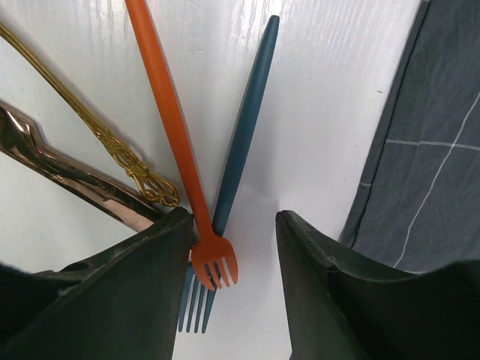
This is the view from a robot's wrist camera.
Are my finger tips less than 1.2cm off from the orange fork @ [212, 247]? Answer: no
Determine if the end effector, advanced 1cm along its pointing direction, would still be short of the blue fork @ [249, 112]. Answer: yes
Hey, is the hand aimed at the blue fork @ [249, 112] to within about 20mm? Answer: no
